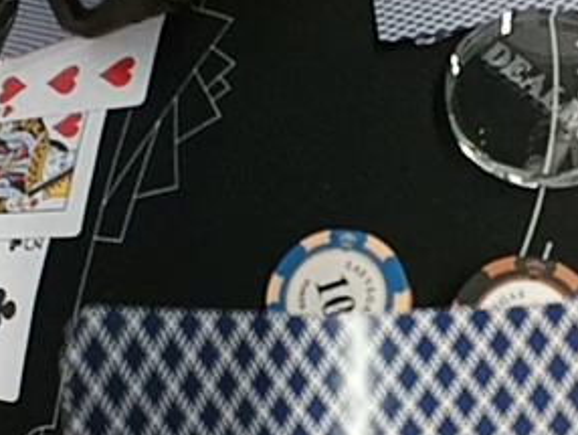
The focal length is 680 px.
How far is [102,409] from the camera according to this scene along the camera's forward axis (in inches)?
2.44

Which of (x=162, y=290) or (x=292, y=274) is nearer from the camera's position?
(x=292, y=274)

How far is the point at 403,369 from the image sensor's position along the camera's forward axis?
0.063m

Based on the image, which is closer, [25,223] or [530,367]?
[530,367]

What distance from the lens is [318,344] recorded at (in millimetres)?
63

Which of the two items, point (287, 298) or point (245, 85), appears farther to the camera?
point (245, 85)

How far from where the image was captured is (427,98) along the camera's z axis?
0.209 metres

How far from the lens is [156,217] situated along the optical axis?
0.734ft

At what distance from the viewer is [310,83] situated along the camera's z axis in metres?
0.225

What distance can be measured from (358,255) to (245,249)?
4.0 centimetres

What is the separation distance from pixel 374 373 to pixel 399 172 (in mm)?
145

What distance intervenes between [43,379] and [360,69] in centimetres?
14.7

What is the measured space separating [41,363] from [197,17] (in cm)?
13.8

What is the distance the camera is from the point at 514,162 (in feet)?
0.617

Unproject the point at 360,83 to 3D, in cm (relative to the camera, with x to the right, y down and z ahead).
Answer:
(2.3, -4.4, 21.9)

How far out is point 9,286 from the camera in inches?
9.20

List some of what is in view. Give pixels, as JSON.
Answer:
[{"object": "clear dealer button", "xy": [542, 98]}]

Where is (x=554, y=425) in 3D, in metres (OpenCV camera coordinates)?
(0.026, 0.021, 0.062)
